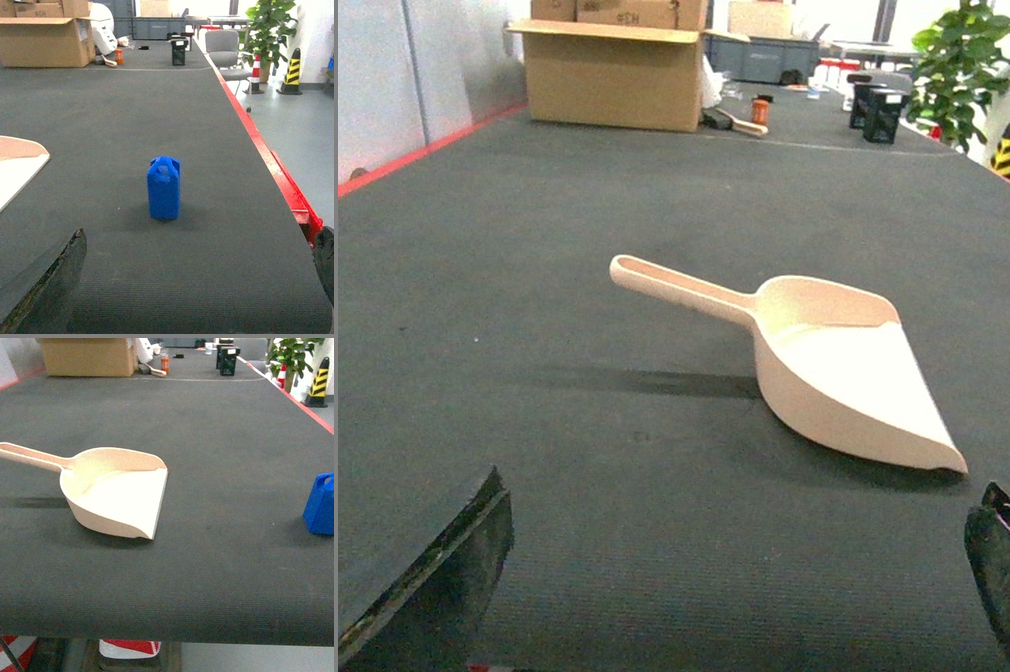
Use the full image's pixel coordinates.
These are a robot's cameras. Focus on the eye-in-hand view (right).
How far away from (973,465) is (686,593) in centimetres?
23.7

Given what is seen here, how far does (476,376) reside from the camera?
19.22 inches

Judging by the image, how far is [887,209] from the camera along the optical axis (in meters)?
0.981

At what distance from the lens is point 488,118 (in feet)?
5.335

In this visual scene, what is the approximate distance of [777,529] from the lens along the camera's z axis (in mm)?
352

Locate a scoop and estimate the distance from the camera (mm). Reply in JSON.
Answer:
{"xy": [836, 364], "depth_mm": 511}

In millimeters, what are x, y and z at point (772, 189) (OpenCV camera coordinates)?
(195, -291, 1084)

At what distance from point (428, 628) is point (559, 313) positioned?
0.533 metres

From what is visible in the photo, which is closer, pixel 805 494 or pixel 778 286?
pixel 805 494

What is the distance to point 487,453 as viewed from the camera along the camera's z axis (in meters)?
0.404

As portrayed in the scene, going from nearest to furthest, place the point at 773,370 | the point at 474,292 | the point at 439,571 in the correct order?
the point at 439,571 → the point at 773,370 → the point at 474,292

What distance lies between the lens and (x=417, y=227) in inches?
33.22

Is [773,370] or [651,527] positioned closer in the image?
[651,527]

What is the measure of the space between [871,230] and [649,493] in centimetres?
66.7

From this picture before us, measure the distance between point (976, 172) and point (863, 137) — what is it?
1.527 feet

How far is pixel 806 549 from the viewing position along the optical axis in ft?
1.114

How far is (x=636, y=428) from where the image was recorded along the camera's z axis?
0.432 meters

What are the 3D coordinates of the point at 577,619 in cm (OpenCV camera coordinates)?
(-5.3, 15.6, 30.4)
